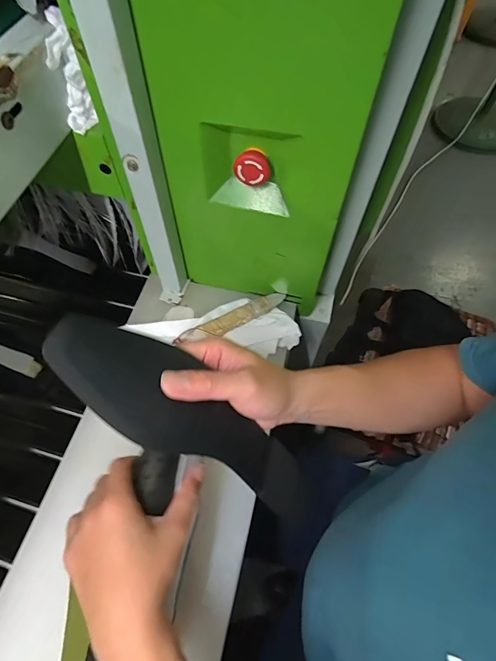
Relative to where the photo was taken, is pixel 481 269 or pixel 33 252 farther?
pixel 481 269

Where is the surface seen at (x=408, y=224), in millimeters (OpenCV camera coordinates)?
(942, -640, 2270)

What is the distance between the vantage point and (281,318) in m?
0.535

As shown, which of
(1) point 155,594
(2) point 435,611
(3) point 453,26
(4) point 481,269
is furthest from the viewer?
(4) point 481,269

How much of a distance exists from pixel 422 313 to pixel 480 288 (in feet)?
2.905

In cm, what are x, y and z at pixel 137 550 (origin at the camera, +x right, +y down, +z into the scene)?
(-9.2, 17.8, 30.9)

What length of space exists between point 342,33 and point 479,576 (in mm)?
470

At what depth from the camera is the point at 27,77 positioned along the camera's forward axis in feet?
1.017

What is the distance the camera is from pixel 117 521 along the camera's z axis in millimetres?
314

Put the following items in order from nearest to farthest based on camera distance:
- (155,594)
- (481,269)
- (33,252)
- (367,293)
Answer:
(155,594)
(33,252)
(367,293)
(481,269)

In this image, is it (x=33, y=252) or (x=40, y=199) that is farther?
(x=33, y=252)

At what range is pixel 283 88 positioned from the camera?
0.476 metres

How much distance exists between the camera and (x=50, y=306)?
0.626 meters

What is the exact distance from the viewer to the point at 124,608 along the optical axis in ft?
0.933

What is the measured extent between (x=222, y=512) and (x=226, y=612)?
0.101 metres

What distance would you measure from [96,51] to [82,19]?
0.067 feet

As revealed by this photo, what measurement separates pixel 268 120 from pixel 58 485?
1.924 feet

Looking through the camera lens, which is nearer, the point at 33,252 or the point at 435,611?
the point at 435,611

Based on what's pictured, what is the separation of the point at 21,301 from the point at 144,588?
49.4cm

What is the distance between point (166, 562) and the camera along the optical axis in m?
0.316

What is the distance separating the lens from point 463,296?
1.492 metres

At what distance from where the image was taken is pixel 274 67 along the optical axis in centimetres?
43.9

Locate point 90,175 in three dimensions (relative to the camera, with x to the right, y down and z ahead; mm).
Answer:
(-187, -185, 429)
